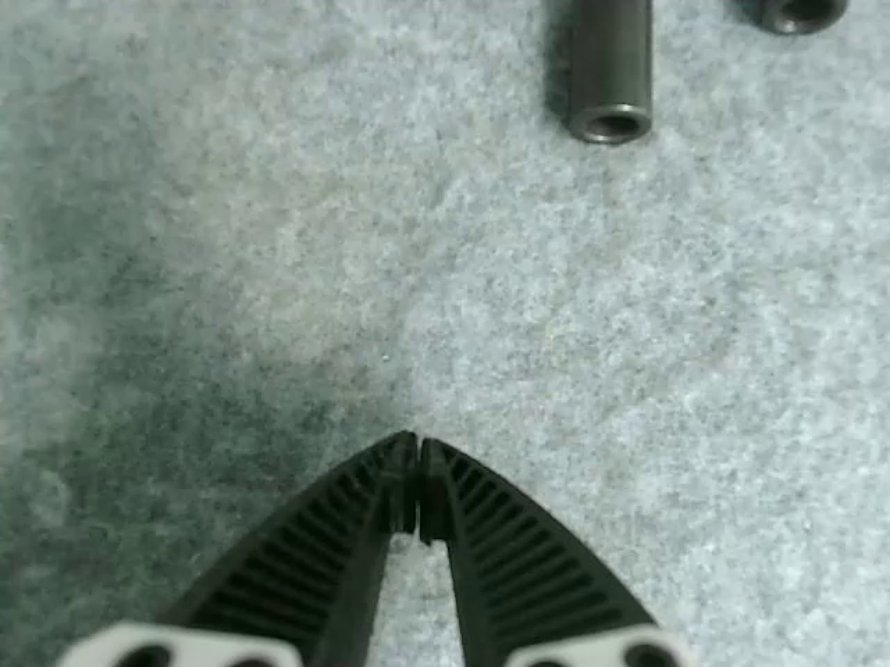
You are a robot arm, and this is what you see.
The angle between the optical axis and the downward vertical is 8 degrees.
